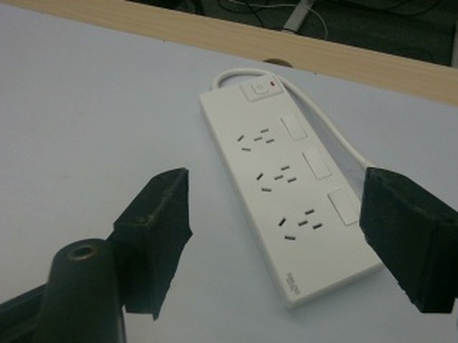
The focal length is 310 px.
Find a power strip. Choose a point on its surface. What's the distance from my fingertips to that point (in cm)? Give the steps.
Where the fingertips would meet: at (271, 189), depth: about 11.2 cm
Power strip: at (288, 186), depth: about 25.3 cm
Forward = object depth - fingertip depth = 25.3 - 11.2 = 14.1 cm
Right of the fingertips: about 2.5 cm
Down from the fingertips: about 0.6 cm
Distance = sqrt(forward^2 + right^2 + down^2) = sqrt(14.1^2 + 2.5^2 + 0.6^2) = 14.3 cm
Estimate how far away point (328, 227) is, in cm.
23.4
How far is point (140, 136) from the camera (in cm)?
31.8
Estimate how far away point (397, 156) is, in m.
0.298
